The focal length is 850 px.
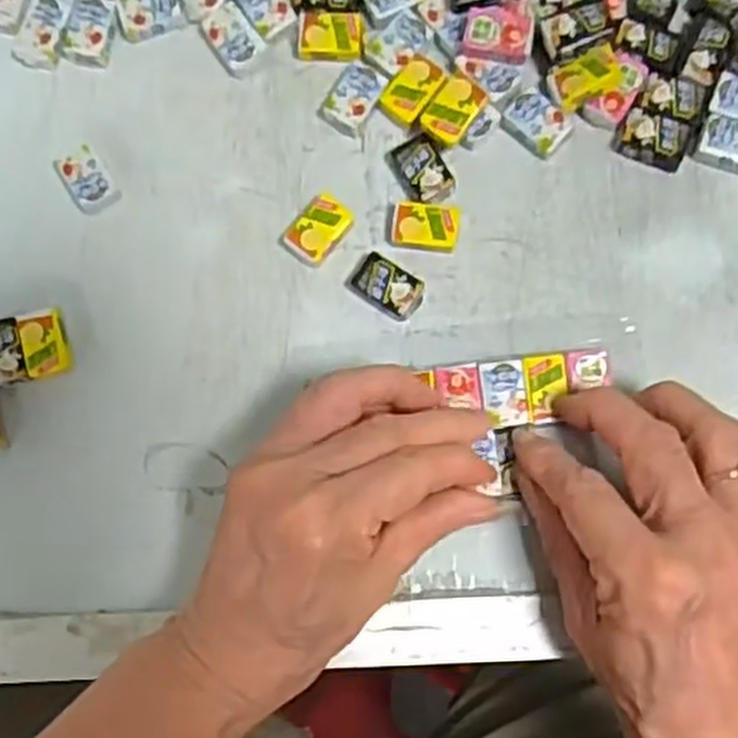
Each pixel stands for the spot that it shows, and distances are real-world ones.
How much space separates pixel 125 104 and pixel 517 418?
0.675 feet

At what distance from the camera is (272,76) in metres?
0.363

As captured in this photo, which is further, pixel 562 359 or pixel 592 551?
pixel 562 359

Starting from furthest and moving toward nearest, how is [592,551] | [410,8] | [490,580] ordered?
[410,8]
[490,580]
[592,551]

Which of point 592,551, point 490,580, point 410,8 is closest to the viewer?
point 592,551

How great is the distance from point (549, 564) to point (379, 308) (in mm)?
119

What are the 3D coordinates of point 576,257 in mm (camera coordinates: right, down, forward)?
(82, -43, 340)

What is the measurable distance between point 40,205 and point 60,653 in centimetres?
18.0

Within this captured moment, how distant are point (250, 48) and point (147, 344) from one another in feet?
0.418

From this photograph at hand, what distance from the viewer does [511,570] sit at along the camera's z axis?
0.317 m

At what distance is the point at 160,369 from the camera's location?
340 millimetres

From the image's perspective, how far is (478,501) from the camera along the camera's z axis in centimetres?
30.3

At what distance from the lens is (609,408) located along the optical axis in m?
0.292

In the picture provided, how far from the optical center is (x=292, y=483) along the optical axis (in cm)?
26.2

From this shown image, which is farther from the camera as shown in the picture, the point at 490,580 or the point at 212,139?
the point at 212,139

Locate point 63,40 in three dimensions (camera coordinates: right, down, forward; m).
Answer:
(-0.124, -0.133, 0.365)

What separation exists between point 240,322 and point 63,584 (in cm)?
12.3

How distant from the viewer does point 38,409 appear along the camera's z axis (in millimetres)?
340

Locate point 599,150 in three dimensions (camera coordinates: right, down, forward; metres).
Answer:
(0.092, -0.086, 0.349)

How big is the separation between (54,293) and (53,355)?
0.029m

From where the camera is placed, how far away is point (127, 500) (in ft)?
1.087

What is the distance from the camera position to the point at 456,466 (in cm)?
28.6
